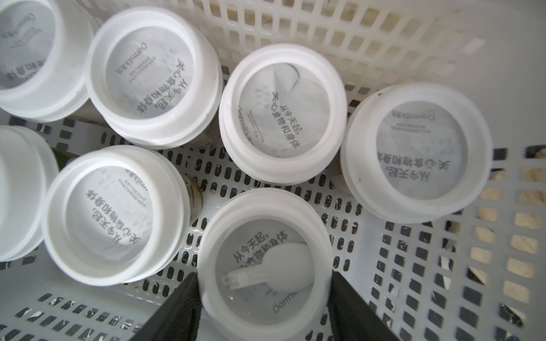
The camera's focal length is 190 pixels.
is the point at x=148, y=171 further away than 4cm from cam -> yes
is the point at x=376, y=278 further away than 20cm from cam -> no
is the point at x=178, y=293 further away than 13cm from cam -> no
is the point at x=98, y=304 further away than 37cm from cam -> no
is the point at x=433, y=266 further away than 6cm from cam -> yes
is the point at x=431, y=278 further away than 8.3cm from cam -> yes
